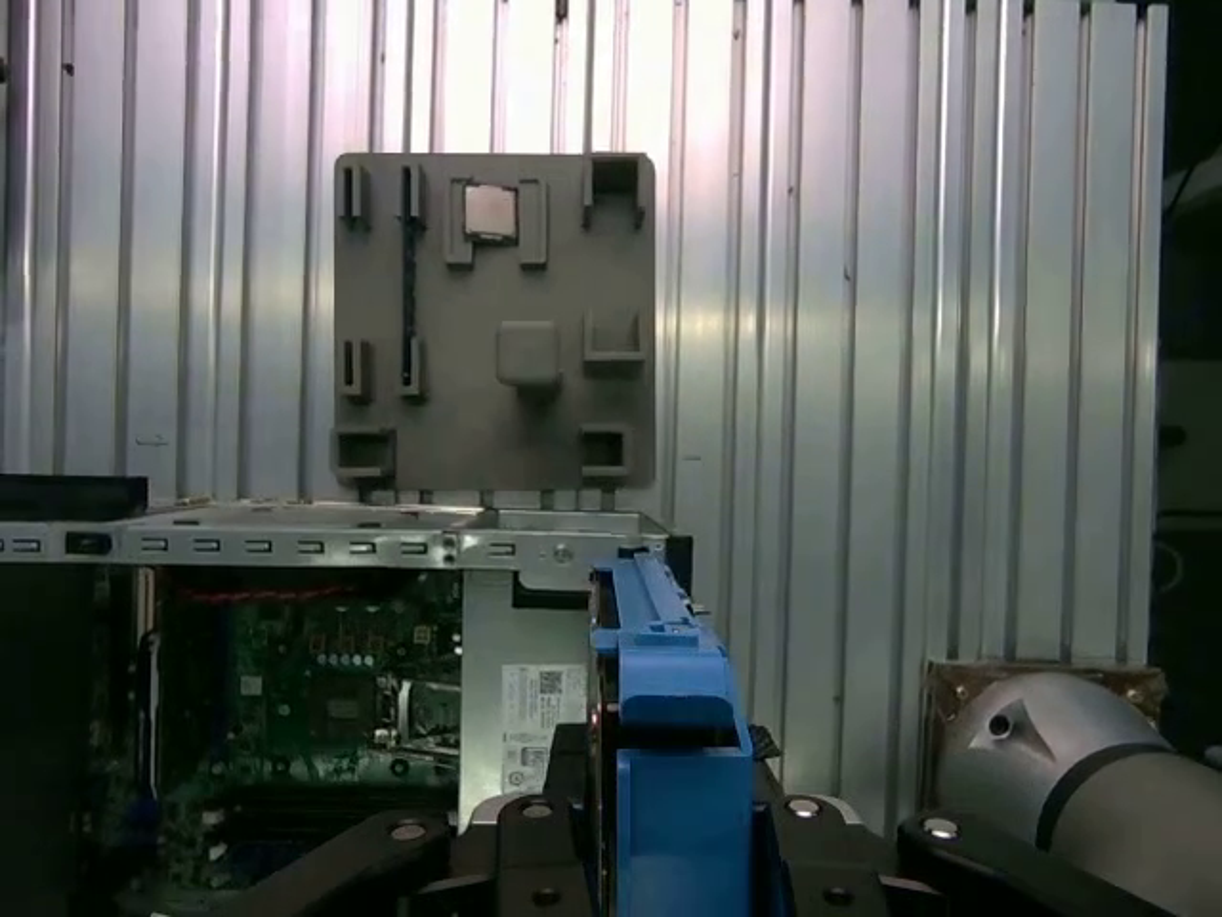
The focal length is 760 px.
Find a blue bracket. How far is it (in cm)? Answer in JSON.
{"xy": [684, 744], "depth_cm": 12.5}
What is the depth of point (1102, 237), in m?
0.52
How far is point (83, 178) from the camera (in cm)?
48.8
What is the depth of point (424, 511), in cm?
44.7
